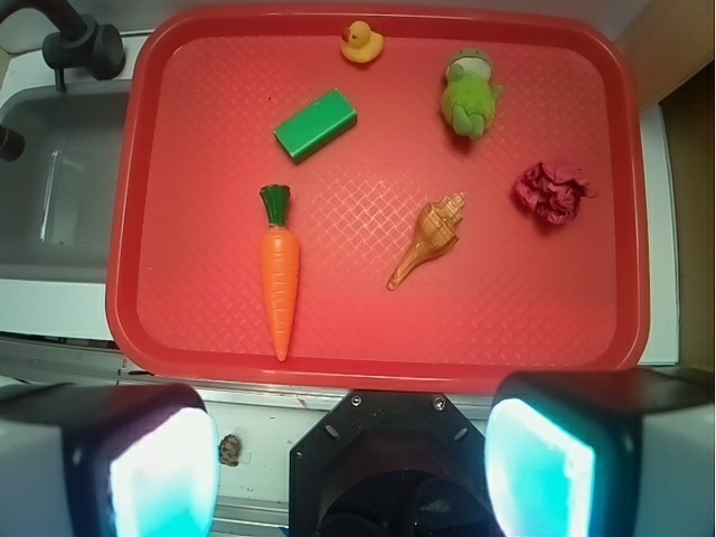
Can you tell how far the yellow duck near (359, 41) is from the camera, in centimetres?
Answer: It's roughly 27.0 cm from the lens.
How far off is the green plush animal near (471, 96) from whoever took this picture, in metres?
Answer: Approximately 0.244 m.
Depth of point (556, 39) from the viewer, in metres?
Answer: About 0.271 m.
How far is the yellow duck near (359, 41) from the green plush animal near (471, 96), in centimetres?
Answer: About 9.6 cm apart.
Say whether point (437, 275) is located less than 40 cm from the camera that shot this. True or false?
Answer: True
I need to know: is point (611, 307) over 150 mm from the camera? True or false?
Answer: True
